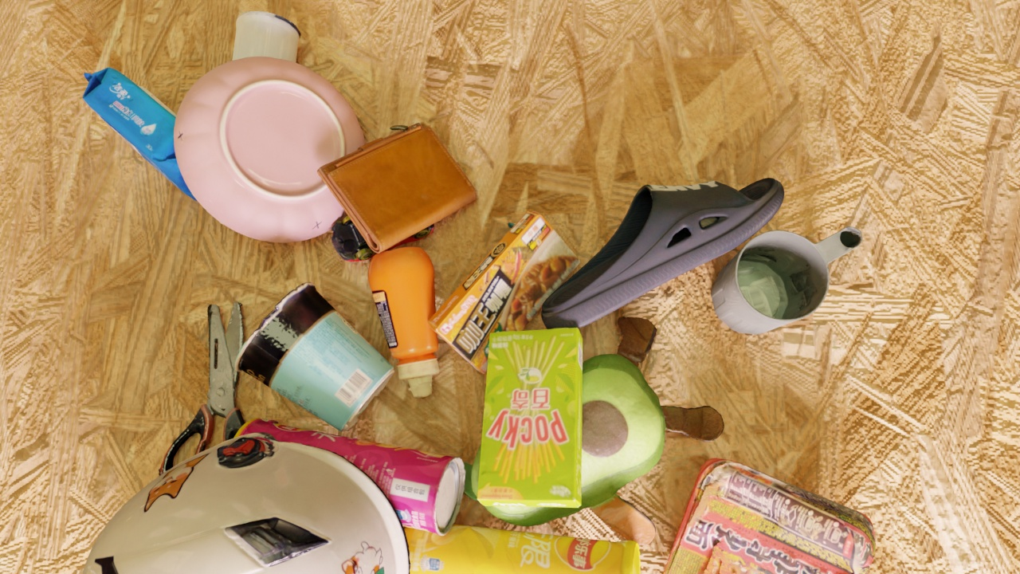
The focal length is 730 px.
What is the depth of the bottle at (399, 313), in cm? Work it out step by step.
Edge pixels: (405, 246), (415, 397)
True size parallel to the image plane: about 15.1 cm
Apparent size = sqrt((415 - 405)^2 + (397 - 246)^2) = 151 px
Distance = focal length * true size / apparent size = 730 * 15.1 / 151 = 73.0 cm
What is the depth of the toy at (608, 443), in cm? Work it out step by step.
Edge pixels: (651, 321), (515, 525)
True size parallel to the image plane: about 23.0 cm
Apparent size = sqrt((651 - 515)^2 + (525 - 321)^2) = 245 px
Distance = focal length * true size / apparent size = 730 * 23.0 / 245 = 68.5 cm
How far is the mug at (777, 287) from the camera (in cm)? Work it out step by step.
Edge pixels: (849, 227), (742, 334)
True size parallel to the image plane: about 14.4 cm
Apparent size = sqrt((849 - 742)^2 + (334 - 227)^2) = 151 px
Distance = focal length * true size / apparent size = 730 * 14.4 / 151 = 69.6 cm
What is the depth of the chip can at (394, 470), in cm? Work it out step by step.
Edge pixels: (236, 436), (465, 482)
True size parallel to the image plane: about 21.5 cm
Apparent size = sqrt((465 - 236)^2 + (482 - 436)^2) = 234 px
Distance = focal length * true size / apparent size = 730 * 21.5 / 234 = 67.1 cm
